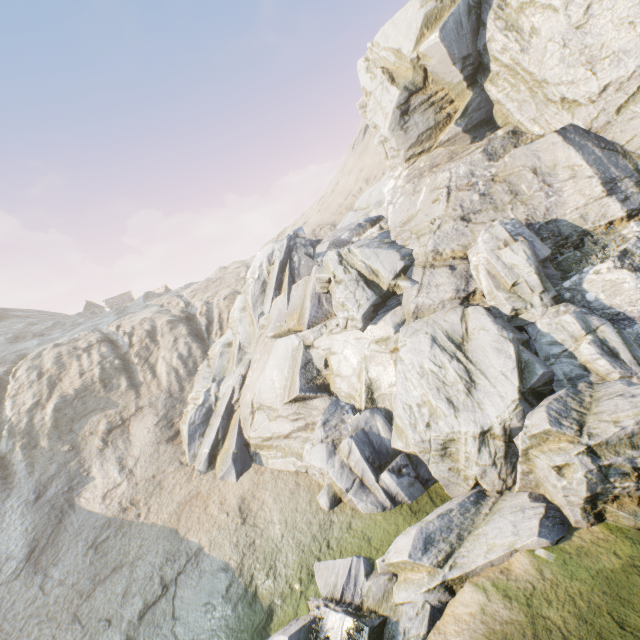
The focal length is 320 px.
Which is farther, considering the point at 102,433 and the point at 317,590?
the point at 102,433

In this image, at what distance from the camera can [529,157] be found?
578 inches

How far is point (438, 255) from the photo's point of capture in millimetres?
15547

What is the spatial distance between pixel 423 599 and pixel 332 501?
4902mm

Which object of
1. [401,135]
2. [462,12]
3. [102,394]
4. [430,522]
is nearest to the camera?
[430,522]

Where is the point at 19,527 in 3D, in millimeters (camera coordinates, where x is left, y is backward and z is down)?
(15348, -16344, 10598)

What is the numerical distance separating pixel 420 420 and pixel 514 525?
380 cm

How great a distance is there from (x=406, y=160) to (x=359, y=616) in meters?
22.2

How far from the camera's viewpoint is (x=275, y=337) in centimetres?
1991

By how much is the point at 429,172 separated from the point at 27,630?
27.8 meters

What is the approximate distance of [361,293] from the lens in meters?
16.5

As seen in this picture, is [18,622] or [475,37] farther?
[475,37]

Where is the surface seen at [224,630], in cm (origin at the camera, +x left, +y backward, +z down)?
(297, -995, 965)

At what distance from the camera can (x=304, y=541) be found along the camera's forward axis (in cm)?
1167

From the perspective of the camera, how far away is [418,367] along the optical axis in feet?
41.3

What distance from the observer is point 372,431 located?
13.3 m

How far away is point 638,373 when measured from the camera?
31.4 feet

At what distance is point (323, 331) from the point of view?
17781 mm

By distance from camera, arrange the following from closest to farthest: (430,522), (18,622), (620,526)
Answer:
(620,526) < (430,522) < (18,622)

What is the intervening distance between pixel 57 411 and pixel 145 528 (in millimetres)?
14685

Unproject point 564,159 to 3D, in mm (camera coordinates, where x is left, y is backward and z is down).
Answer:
(-10351, -13547, -6795)

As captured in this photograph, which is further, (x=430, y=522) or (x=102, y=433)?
(x=102, y=433)

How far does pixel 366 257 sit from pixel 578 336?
32.0ft
